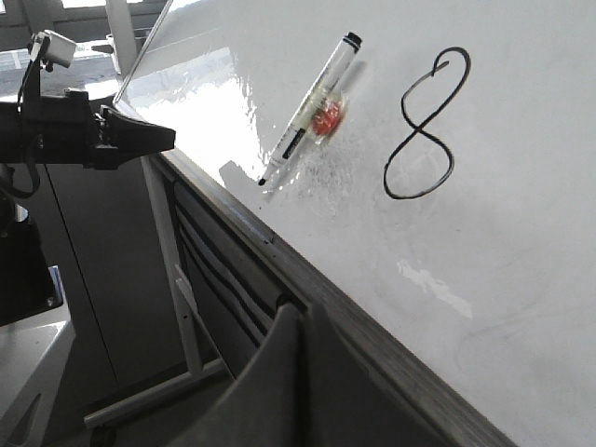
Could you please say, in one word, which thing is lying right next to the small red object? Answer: Marker
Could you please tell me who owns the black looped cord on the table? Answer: I'm sorry, but I can't tell who owns the cord from a photo.
The spot at <314, 116> is how far from the camera? Roughly is fine. Answer: 0.36 m
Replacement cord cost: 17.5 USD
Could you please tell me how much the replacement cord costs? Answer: 17.5 USD
Find the depth of the spot at <149, 140>. Roughly is fine. Answer: 0.46 m
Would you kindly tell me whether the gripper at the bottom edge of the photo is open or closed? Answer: The gripper at the bottom edge looks closed.
